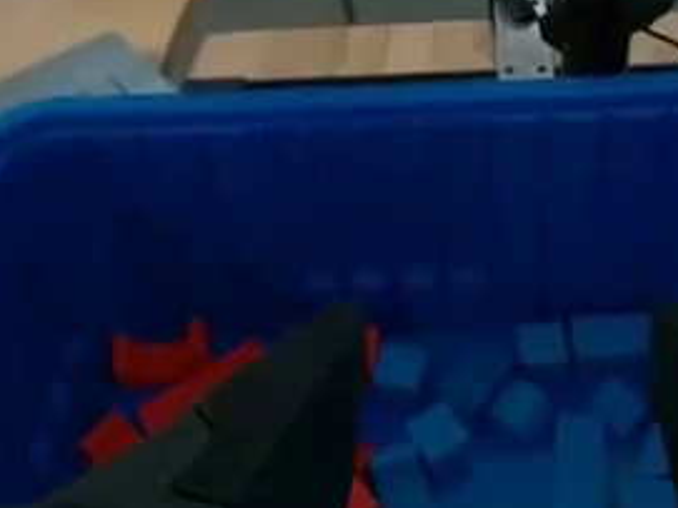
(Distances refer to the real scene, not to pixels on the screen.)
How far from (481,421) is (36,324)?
27.3 cm

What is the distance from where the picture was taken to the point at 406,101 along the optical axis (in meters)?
0.428

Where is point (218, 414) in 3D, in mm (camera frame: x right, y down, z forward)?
(-10, 14, 75)

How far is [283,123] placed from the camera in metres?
0.447

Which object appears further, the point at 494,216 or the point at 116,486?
the point at 494,216

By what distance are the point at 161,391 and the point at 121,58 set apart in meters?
0.436

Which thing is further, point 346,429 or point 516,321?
point 516,321

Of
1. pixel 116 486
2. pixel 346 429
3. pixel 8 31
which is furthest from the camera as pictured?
pixel 8 31

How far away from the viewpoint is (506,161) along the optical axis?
0.438 metres

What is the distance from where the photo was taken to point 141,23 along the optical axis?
92.8 centimetres

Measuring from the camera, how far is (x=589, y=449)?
47.3 centimetres

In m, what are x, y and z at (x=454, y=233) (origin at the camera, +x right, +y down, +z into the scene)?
(0.070, -0.012, 0.484)

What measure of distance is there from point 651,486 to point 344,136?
0.257 meters

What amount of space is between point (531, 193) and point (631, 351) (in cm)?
12.7

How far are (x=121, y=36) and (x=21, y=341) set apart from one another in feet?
1.738

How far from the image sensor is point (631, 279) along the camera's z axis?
19.27 inches

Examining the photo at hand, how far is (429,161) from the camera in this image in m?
0.446

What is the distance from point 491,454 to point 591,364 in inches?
3.32

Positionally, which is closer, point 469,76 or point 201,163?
point 201,163

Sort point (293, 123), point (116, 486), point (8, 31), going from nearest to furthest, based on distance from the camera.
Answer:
1. point (116, 486)
2. point (293, 123)
3. point (8, 31)

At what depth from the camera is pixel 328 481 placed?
0.290ft

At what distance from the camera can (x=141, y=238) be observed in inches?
20.95

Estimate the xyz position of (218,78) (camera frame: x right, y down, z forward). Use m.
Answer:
(-0.116, -0.174, 0.811)
